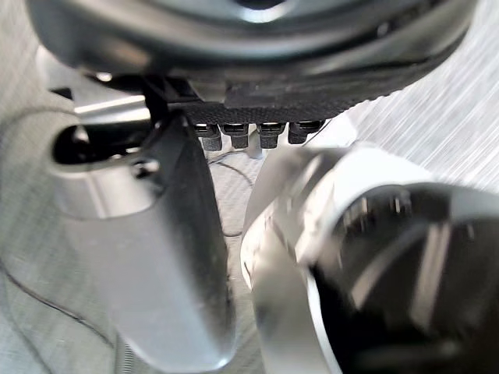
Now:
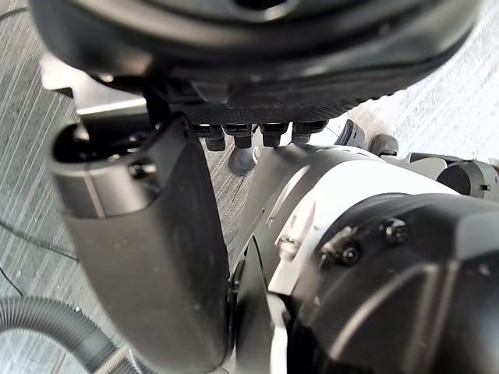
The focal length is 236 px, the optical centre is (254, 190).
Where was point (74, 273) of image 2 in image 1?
[76, 330]
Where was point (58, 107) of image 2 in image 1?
hidden
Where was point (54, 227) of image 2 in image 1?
[61, 288]
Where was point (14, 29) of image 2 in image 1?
[35, 127]
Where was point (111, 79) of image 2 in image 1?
moved
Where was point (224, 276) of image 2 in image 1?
on the gripper
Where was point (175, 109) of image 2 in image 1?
on the gripper
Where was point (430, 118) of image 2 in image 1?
hidden
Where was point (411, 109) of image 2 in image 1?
hidden
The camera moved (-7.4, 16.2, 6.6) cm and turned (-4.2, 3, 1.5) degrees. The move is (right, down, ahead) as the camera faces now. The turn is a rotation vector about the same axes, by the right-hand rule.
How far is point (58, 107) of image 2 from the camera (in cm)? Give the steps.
Same point in image 1: hidden, so can't triangulate
Depth ~ 54.1 cm
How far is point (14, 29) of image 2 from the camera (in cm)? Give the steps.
Same point in image 1: (35, 127)
Lens distortion: too large to triangulate
Depth ~ 49.6 cm
